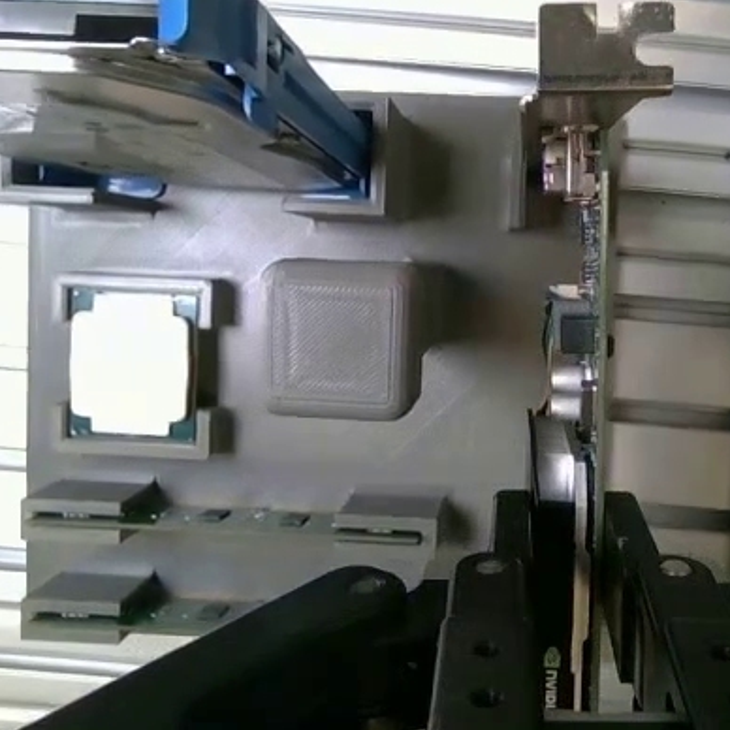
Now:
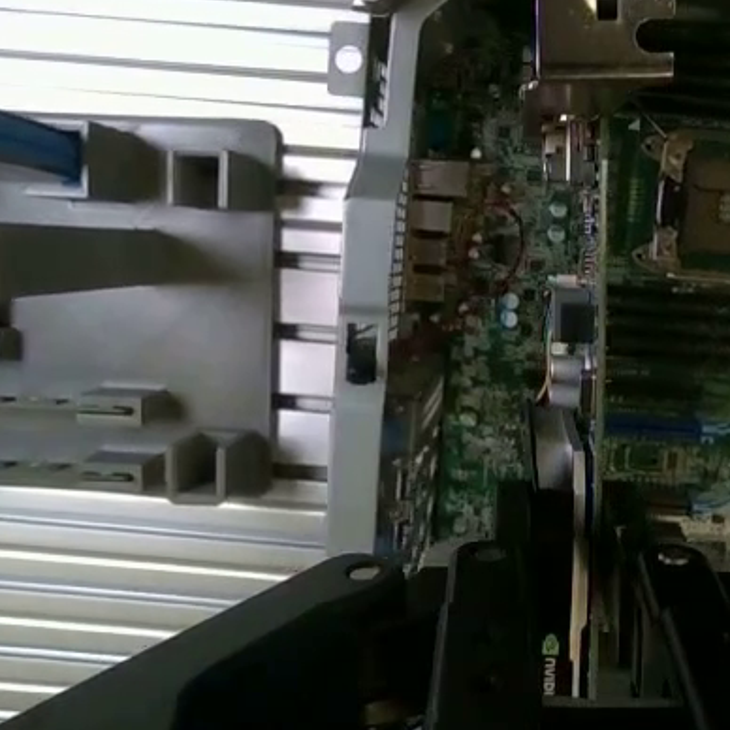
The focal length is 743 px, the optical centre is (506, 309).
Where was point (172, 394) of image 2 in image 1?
[454, 505]
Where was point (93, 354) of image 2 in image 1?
[341, 446]
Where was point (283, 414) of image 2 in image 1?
hidden
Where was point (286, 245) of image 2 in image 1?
[625, 287]
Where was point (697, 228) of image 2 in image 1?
out of view
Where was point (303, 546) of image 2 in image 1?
hidden
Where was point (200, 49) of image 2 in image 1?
[503, 2]
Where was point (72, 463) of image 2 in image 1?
hidden
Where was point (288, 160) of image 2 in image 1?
[631, 164]
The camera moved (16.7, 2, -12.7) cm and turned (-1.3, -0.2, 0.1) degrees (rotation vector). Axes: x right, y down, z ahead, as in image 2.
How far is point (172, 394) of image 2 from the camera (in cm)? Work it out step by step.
Same point in image 1: (454, 505)
Lens distortion: small
Corrected for the turn = (454, 505) rotated by (1.3, 0.2, -0.1) degrees = (457, 487)
Shift in x = 457 - 172 = 285 px
Pixels from centre = 457 - 506 = -49 px
Depth = (focal length * move right - pixels from centre * move ahead) / shift = (743 * 16.7 - (-49) * (-12.7)) / 285 = (12408.1 - 622.3) / 285 = 11785.8 / 285 = 41.4 cm
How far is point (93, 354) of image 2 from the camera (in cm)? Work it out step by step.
Same point in image 1: (341, 446)
Lens distortion: small
Corrected for the turn = (341, 446) rotated by (1.3, 0.2, -0.1) degrees = (345, 429)
Shift in x = 345 - 93 = 252 px
Pixels from centre = 345 - 506 = -161 px
Depth = (focal length * move right - pixels from centre * move ahead) / shift = (743 * 16.7 - (-161) * (-12.7)) / 252 = (12408.1 - 2044.7) / 252 = 10363.4 / 252 = 41.1 cm
